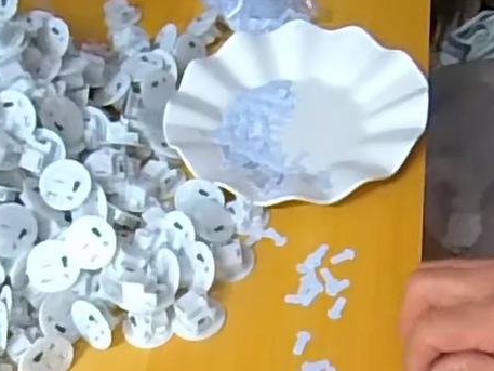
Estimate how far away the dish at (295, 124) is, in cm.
52.2
